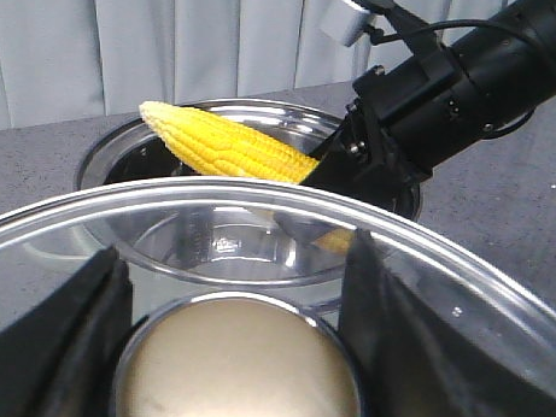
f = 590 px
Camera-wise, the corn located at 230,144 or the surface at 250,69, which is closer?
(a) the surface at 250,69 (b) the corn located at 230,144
b
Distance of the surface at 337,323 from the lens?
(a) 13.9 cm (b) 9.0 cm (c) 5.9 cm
a
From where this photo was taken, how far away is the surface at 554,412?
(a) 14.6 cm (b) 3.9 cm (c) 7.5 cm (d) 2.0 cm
c
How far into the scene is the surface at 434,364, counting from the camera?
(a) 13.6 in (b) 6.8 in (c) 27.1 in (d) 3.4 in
d
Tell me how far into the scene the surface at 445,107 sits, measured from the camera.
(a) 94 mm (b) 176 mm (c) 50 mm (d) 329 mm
d
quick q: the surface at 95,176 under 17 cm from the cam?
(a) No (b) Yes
a
